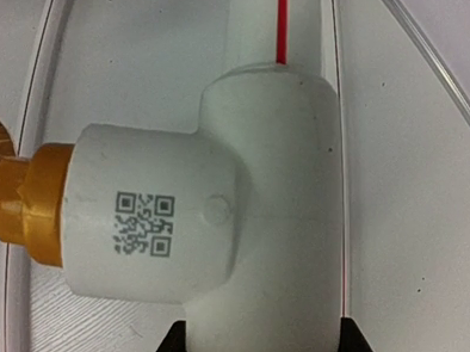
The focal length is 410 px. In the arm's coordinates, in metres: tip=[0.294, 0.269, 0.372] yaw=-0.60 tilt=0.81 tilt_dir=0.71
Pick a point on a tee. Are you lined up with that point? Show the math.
Tee: pixel (249, 223)
Spot straight below the gripper: (273, 334)
Gap right in the image: about -0.012 m
Gap up in the image: about 0.027 m
Image right, in the arm's axes = (cos(yaw), sin(yaw)) = (cos(-0.60), sin(-0.60)) = (0.825, -0.565)
Image up, in the arm's axes = (-sin(yaw), cos(yaw)) = (0.565, 0.825)
Move = gap right * image right + gap up * image up = -0.012 * (0.825, -0.565) + 0.027 * (0.565, 0.825) = (0.005, 0.029) m
New position = tip + move = (0.294, 0.269) + (0.005, 0.029) = (0.299, 0.298) m
Distance to move = sqrt(0.005^2 + 0.029^2) = 0.029 m
Lined up (within 0.02 m)? 0.029 >= 0.02, so no
